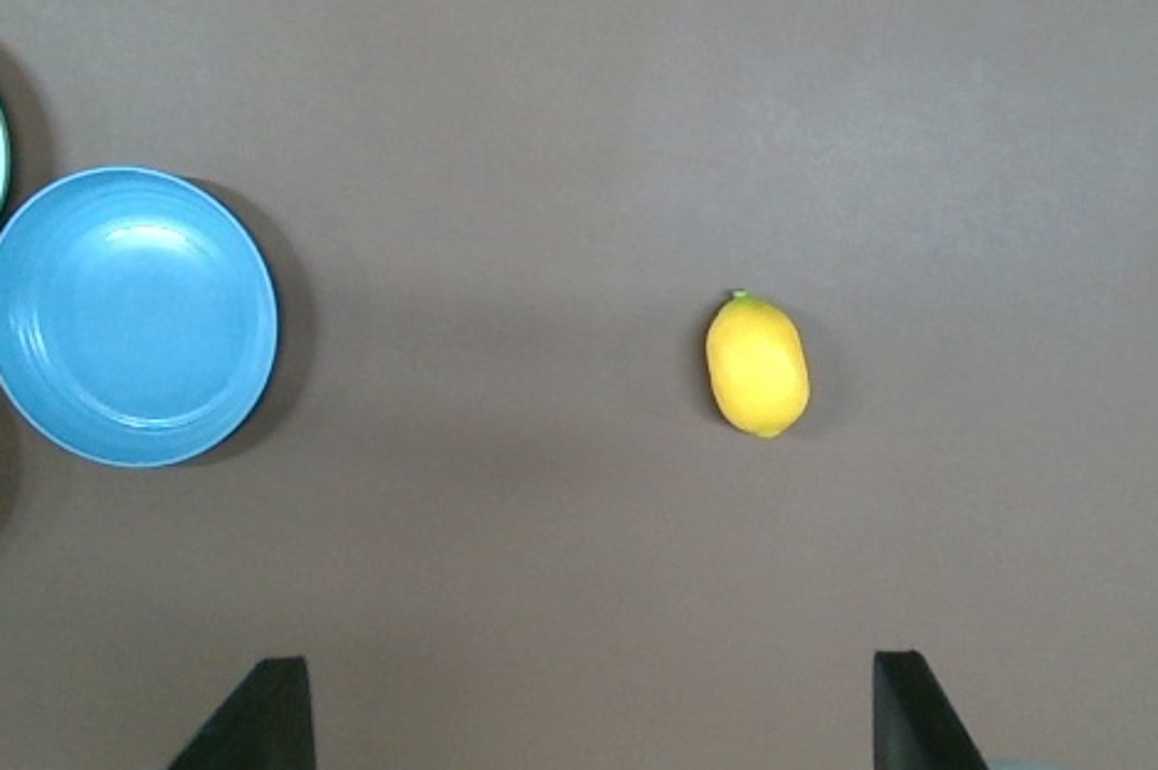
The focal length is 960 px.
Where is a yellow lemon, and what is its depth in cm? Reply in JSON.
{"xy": [759, 366], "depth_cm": 56.0}
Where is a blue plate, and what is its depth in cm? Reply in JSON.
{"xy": [129, 317], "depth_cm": 63.3}
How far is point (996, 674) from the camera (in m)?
0.64
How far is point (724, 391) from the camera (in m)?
0.57
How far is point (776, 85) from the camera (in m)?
0.61
